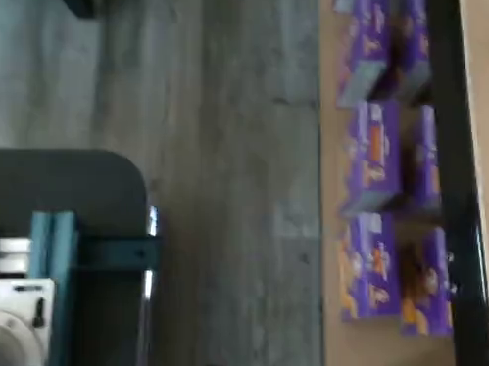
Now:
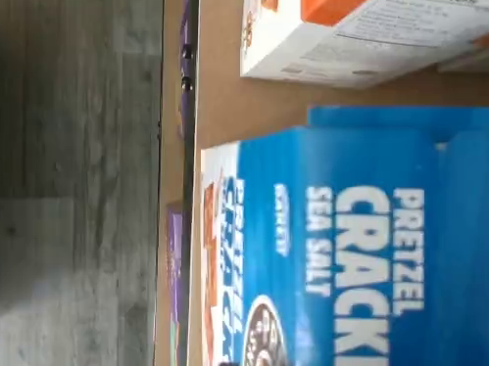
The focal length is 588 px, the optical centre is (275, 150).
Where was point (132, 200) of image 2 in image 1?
out of view
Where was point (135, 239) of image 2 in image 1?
out of view
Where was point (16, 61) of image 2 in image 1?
[187, 249]
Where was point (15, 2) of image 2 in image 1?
[187, 196]
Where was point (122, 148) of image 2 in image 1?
[282, 332]
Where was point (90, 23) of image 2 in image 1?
[252, 212]
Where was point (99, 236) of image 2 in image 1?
out of view
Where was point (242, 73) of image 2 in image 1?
out of view
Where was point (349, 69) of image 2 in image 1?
out of view
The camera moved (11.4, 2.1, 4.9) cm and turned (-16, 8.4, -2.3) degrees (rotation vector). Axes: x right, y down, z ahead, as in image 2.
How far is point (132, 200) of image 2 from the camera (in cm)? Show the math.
Match in image 1: out of view, so can't triangulate
Depth ≈ 101.2 cm
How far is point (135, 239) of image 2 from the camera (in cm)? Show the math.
Match in image 1: out of view, so can't triangulate
Depth ≈ 101.0 cm
